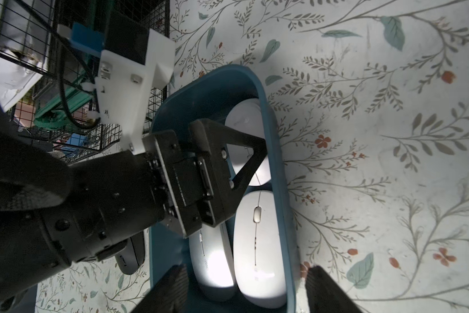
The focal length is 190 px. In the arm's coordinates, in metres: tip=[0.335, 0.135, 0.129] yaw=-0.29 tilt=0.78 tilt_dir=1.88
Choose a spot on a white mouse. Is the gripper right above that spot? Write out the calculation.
White mouse: pixel (257, 247)
Going straight down, the gripper lands at: (306, 236)
Offset right in the picture ≈ -0.043 m
Offset up in the picture ≈ -0.011 m
Picture right, in the arm's axes = (cos(yaw), sin(yaw)) = (cos(-0.29), sin(-0.29)) = (0.958, -0.286)
Picture up, in the arm's axes = (-sin(yaw), cos(yaw)) = (0.286, 0.958)
Move = offset right × picture right + offset up × picture up = -0.043 × (0.958, -0.286) + (-0.011) × (0.286, 0.958) = (-0.044, 0.002) m
Goal = tip + move = (0.335, 0.135) + (-0.044, 0.002) = (0.291, 0.137) m
Length of the move = √((-0.044)² + 0.002²) = 0.044 m
Lined up (within 0.02 m)? 0.044 ≥ 0.02, so no
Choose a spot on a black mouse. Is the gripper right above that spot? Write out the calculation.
Black mouse: pixel (129, 258)
Going straight down, the gripper lands at: (306, 236)
Offset right in the picture ≈ -0.279 m
Offset up in the picture ≈ -0.055 m
Picture right, in the arm's axes = (cos(yaw), sin(yaw)) = (cos(-0.29), sin(-0.29)) = (0.958, -0.286)
Picture up, in the arm's axes = (-sin(yaw), cos(yaw)) = (0.286, 0.958)
Move = offset right × picture right + offset up × picture up = -0.279 × (0.958, -0.286) + (-0.055) × (0.286, 0.958) = (-0.283, 0.027) m
Goal = tip + move = (0.335, 0.135) + (-0.283, 0.027) = (0.052, 0.162) m
Length of the move = √((-0.283)² + 0.027²) = 0.284 m
Lined up (within 0.02 m)? 0.284 ≥ 0.02, so no
